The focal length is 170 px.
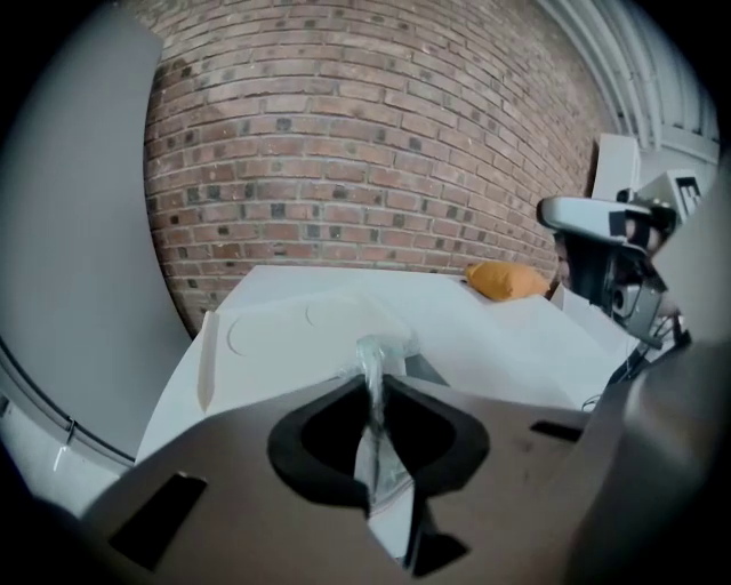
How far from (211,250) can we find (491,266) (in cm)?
90.1

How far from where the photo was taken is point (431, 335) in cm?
33.6

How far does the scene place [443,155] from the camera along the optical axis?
0.423 m

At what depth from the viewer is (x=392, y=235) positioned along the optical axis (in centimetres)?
53.9

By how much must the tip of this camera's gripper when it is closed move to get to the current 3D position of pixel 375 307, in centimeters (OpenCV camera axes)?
(0.3, -3.0, 14.8)

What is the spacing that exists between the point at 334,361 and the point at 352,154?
0.492m

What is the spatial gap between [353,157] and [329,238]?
24.1 centimetres

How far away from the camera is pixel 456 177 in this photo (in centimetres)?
46.6

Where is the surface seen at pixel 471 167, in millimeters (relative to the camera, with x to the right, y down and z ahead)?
(345, -420, 452)

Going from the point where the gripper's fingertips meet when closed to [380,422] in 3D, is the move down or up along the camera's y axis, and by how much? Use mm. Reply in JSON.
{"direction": "down", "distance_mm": 33}

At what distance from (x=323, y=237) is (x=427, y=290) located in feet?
1.157

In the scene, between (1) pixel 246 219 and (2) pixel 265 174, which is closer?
(2) pixel 265 174

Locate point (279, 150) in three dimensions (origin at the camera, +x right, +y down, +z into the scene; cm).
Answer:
(-23.0, -36.8, 34.1)

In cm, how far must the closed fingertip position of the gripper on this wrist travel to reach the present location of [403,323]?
12.8

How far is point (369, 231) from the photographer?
0.515 metres

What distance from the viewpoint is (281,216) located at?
436 millimetres

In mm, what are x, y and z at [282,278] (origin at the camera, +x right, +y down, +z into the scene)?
(-238, -39, 451)

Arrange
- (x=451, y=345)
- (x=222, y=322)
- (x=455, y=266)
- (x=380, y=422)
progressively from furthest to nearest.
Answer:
1. (x=455, y=266)
2. (x=451, y=345)
3. (x=222, y=322)
4. (x=380, y=422)

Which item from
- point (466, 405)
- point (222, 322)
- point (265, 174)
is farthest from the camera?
point (265, 174)

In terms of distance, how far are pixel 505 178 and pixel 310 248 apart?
2.521 feet

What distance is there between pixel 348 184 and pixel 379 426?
51.5cm

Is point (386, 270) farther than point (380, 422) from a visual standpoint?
Yes

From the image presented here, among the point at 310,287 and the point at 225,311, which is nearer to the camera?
the point at 225,311

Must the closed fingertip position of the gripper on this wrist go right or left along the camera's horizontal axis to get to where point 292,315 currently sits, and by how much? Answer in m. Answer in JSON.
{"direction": "left", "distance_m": 0.108}

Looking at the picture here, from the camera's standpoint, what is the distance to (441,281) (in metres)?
0.577

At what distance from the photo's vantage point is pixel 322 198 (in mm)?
436

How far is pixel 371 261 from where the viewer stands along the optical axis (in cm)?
57.1
